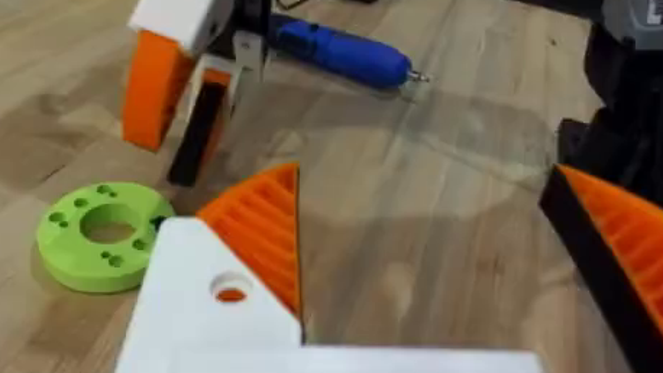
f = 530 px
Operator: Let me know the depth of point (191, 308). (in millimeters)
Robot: 148 mm from the camera.
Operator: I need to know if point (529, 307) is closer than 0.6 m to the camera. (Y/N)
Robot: Y
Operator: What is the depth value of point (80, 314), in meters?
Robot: About 0.311 m.
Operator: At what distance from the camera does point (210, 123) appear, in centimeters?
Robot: 34.2 cm from the camera.
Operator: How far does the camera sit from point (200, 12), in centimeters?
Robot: Estimated at 25.5 cm.
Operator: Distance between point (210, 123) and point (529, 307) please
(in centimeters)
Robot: ~25.5 cm
